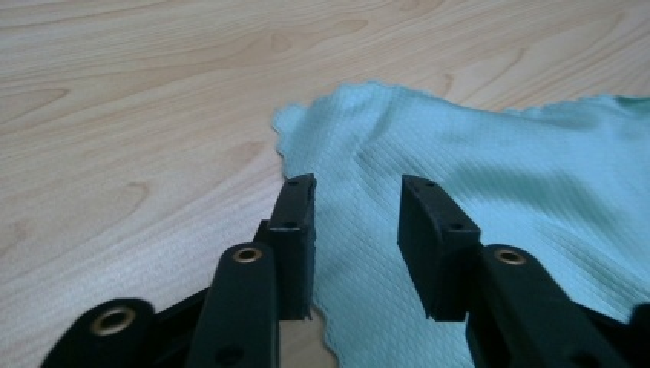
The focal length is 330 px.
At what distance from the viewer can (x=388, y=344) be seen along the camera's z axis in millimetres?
120

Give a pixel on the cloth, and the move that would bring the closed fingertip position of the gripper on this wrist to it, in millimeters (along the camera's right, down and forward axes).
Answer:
[492,175], offset (67, -12, 39)

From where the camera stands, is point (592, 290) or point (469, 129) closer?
point (592, 290)

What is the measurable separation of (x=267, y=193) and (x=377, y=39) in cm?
12.2

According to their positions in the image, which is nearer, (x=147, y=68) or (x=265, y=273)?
(x=265, y=273)

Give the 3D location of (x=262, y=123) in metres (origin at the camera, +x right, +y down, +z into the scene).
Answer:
(-0.030, -0.029, 0.158)

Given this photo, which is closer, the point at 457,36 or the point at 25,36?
the point at 25,36

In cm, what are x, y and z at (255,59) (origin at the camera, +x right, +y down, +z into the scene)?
(-3.7, -6.7, 17.7)

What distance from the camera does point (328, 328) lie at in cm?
11.9

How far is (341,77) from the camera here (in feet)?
0.588

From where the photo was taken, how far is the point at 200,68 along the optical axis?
0.169 meters

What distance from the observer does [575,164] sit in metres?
0.158

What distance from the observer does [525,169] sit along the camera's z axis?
0.503 feet

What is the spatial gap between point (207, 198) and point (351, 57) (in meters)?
0.113

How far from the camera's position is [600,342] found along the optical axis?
48 mm

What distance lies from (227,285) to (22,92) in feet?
0.520

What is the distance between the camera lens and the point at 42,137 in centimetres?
13.9

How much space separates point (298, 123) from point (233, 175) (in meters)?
0.041
